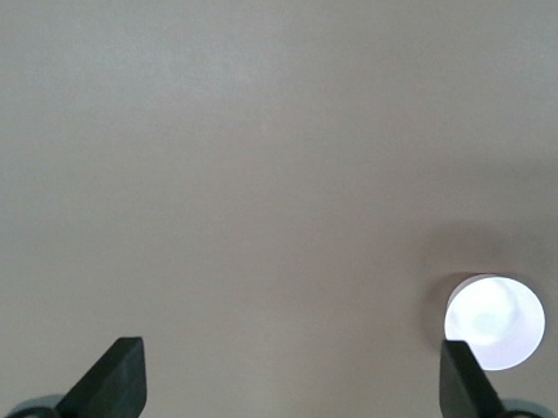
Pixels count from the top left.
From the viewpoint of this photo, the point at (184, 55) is 61 centimeters away.
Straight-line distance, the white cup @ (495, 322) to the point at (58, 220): 58 centimeters.
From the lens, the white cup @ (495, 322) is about 63 centimeters away.
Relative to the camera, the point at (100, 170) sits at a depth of 66 centimeters.
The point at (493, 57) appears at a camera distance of 56 centimeters.
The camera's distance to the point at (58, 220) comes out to 68 centimeters.
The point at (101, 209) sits 67 centimeters from the camera.
